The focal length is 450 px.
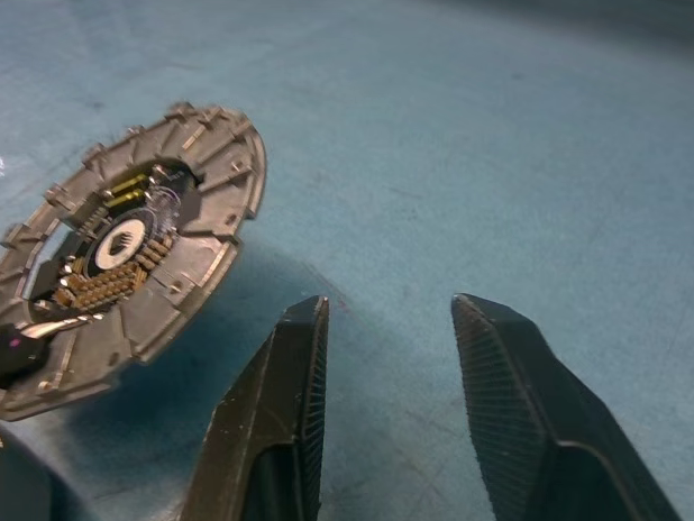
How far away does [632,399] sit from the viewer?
13.6 centimetres

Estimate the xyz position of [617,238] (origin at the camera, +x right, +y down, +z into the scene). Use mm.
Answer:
(111, -9, 183)

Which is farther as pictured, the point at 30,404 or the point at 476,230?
the point at 476,230

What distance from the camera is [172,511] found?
0.379ft

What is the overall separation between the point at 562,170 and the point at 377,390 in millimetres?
148

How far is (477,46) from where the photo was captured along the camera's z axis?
1.049ft

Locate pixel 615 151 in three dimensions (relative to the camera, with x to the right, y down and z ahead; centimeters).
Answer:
(13.7, -5.6, 22.6)

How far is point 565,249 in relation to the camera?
17.8cm

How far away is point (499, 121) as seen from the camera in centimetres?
24.6

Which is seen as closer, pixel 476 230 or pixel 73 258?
pixel 73 258

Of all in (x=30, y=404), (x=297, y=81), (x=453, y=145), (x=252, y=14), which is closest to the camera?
(x=30, y=404)

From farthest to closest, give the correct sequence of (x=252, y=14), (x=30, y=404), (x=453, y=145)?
(x=252, y=14), (x=453, y=145), (x=30, y=404)

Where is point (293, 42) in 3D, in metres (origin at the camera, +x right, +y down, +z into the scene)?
(-0.040, -0.164, 0.329)

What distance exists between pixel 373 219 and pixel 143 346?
119 mm

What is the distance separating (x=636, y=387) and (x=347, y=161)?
151 millimetres

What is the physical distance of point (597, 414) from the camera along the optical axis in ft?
0.206

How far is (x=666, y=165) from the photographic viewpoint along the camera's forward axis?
0.716 ft

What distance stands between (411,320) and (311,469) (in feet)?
0.308

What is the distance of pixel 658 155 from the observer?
224 mm

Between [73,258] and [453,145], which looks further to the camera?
[453,145]

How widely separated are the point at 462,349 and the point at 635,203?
153 mm

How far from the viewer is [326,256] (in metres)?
0.177
